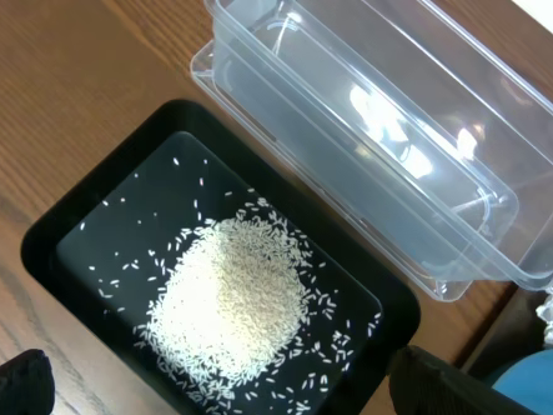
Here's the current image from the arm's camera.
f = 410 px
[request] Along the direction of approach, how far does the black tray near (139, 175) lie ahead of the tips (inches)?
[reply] 10.5
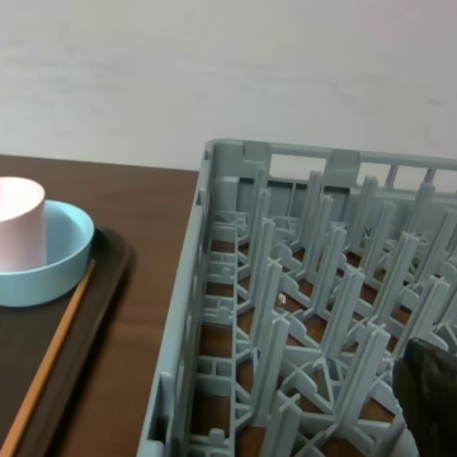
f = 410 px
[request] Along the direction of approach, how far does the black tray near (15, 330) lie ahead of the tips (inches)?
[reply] 7.3
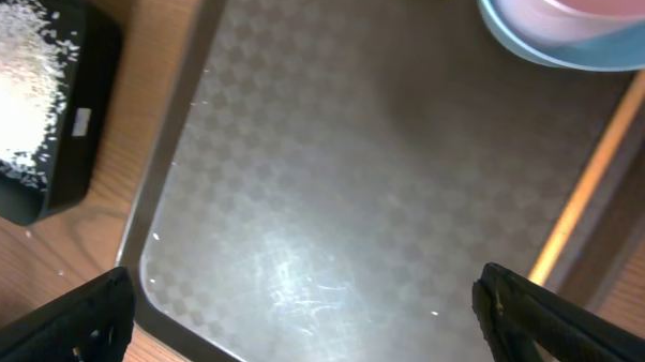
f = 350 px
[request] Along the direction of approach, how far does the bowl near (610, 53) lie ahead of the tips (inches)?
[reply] 3.6
